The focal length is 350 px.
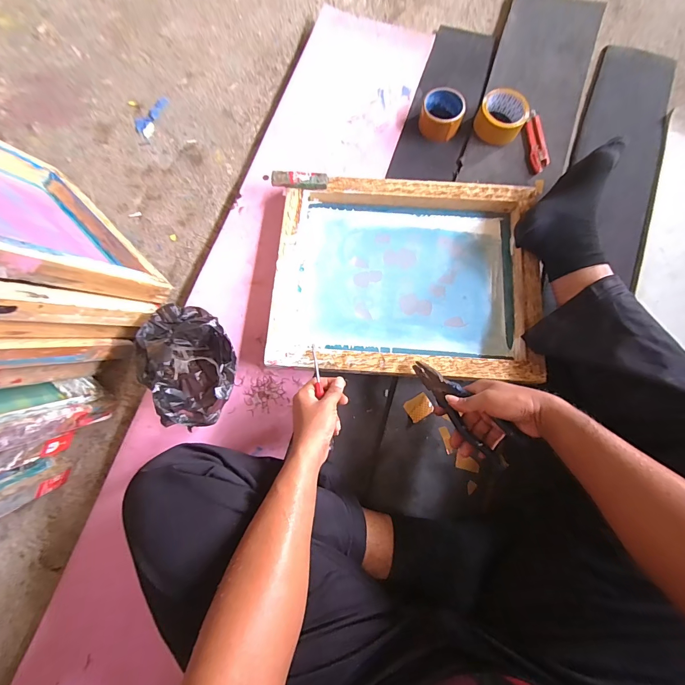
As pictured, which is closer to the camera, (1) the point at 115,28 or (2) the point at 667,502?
(2) the point at 667,502

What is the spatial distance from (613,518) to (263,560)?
37.5 cm

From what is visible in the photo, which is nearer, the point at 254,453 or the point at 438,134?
the point at 254,453

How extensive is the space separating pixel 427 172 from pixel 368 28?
373 millimetres

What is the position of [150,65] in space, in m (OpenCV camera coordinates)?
(-0.429, -0.619, 0.774)

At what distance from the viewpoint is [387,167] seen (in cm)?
70.2

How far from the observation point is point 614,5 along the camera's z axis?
80.1cm

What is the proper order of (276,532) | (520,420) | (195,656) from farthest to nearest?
(520,420) → (276,532) → (195,656)

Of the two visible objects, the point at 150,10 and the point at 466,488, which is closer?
the point at 466,488

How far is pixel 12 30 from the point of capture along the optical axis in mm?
786

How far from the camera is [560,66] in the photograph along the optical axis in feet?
2.419

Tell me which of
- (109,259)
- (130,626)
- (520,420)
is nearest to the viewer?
(520,420)

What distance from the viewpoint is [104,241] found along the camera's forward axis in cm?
64.4

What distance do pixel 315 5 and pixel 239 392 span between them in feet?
2.960

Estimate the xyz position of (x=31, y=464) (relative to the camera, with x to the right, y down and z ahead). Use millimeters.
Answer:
(-495, 194, 553)

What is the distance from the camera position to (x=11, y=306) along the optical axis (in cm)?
41.2

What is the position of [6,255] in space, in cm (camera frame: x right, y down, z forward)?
(-37.8, -9.8, 39.0)

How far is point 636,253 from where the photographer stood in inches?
25.73

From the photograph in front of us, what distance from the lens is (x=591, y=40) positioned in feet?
2.464

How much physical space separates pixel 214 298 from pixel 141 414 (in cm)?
23.6

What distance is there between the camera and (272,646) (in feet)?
1.064

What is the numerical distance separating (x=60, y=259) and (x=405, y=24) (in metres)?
0.883

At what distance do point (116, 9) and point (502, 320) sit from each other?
111.4 cm
